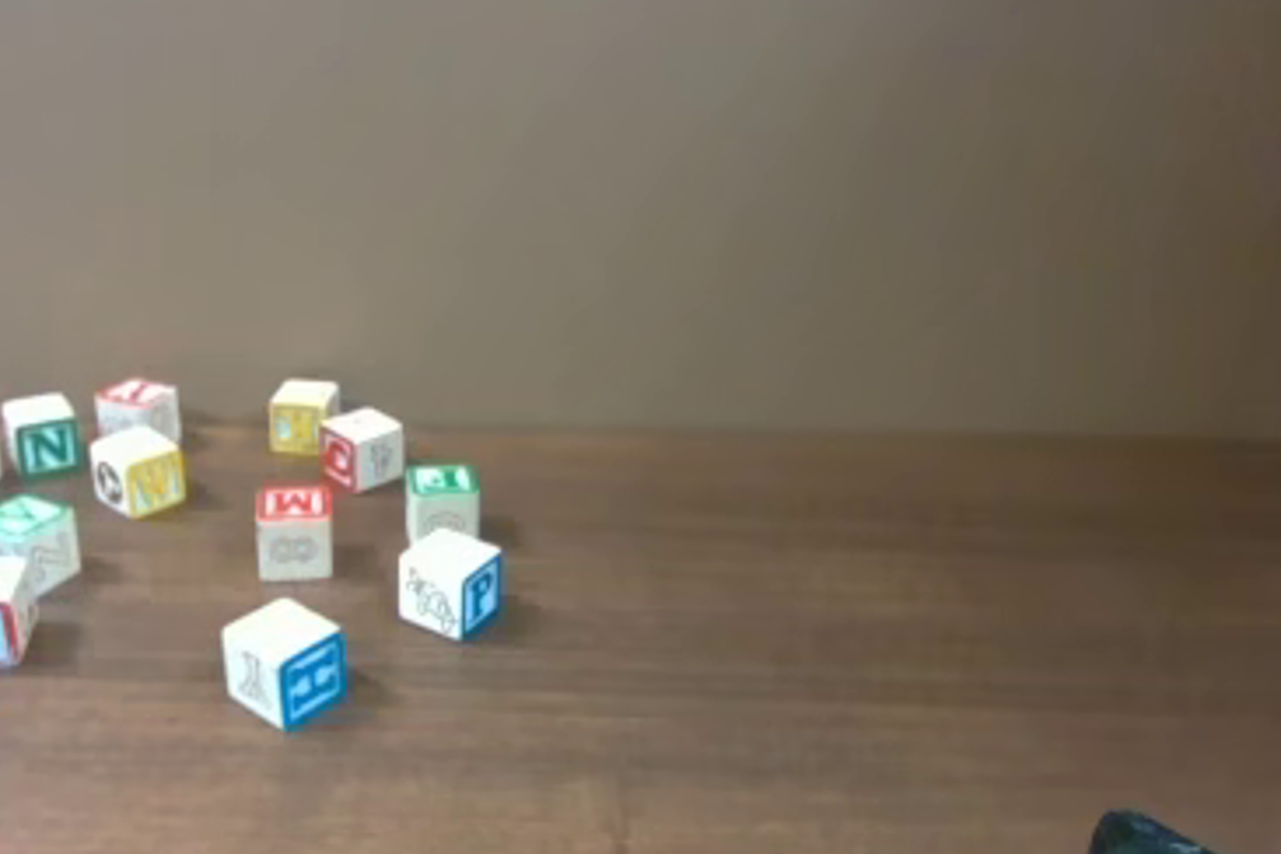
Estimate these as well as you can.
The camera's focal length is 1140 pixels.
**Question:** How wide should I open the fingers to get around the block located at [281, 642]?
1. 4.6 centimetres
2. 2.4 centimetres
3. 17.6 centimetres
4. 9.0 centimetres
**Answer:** 1.

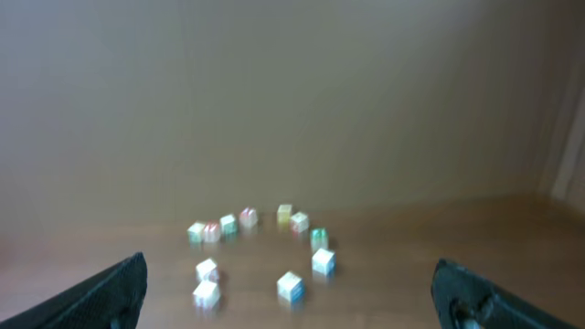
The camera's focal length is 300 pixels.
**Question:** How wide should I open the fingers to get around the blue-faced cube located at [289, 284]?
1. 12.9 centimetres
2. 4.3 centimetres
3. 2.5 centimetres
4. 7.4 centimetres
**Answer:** 2.

